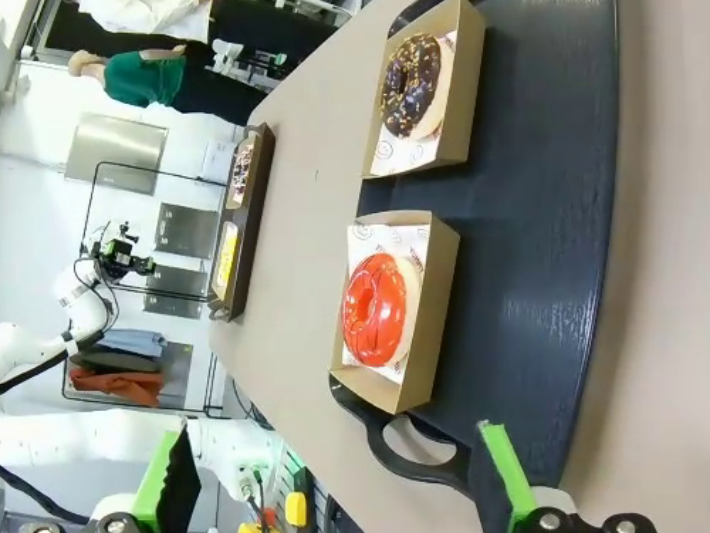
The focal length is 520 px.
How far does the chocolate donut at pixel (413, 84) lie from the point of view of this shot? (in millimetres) Around 400 mm.
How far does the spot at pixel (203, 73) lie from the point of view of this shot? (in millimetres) Around 2848 mm.
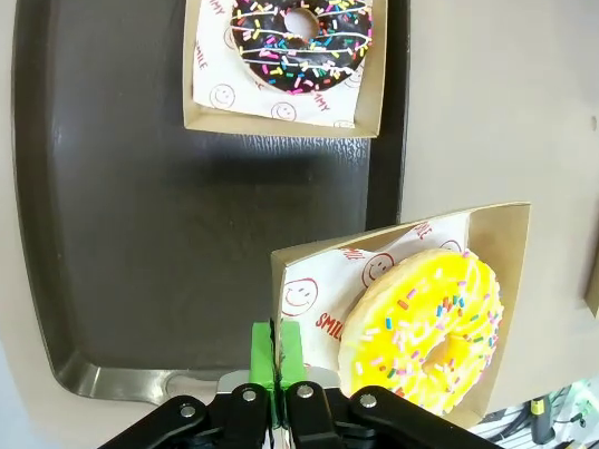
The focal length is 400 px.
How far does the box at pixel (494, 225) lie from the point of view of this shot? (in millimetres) Around 186 mm.
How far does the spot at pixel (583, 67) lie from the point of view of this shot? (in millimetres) Around 338 mm.
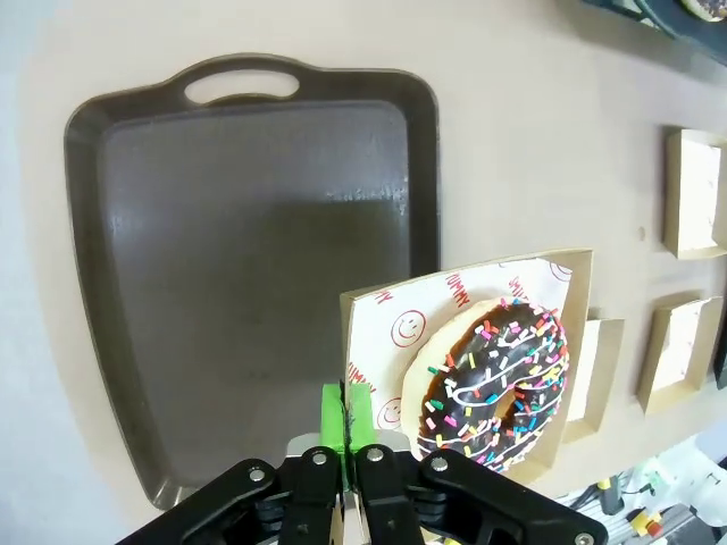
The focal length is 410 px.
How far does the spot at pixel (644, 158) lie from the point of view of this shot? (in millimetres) Around 360 mm.
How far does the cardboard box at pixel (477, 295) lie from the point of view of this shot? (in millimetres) Around 168 mm.
